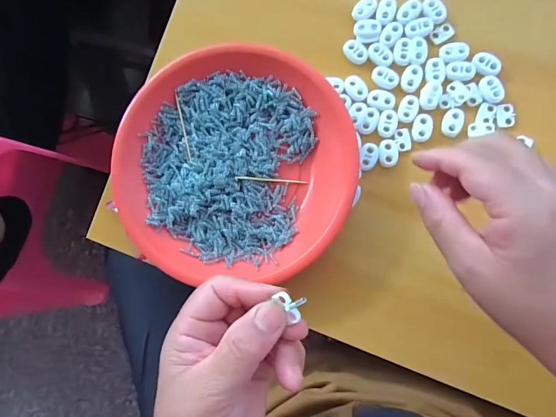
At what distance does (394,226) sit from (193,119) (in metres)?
0.19

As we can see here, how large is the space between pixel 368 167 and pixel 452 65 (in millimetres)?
105

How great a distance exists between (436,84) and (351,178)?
0.341ft

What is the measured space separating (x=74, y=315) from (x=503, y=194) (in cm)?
100.1

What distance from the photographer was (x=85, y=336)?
0.91 metres

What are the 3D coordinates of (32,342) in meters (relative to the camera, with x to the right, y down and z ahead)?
(-0.610, 0.333, 0.877)

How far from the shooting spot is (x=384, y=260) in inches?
11.79

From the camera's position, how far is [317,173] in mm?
298

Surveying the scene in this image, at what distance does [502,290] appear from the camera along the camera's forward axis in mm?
195

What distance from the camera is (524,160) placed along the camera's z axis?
19.5 centimetres

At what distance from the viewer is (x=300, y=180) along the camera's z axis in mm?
306

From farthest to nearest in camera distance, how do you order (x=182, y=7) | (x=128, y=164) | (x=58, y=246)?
(x=58, y=246) → (x=182, y=7) → (x=128, y=164)

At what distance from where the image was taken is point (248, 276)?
0.925 ft

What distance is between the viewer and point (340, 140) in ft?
0.94

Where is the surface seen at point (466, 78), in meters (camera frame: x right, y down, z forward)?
(0.150, -0.104, 0.298)

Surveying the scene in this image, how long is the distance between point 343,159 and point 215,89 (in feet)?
0.40

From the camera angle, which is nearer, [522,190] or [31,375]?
[522,190]

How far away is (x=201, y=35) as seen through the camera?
35.1cm

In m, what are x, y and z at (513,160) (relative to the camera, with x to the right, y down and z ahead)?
(0.121, -0.025, 0.194)

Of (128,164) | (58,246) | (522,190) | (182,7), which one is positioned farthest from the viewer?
(58,246)

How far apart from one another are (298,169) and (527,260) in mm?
172

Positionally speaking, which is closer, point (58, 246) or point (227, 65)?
point (227, 65)

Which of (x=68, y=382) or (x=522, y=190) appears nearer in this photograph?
(x=522, y=190)
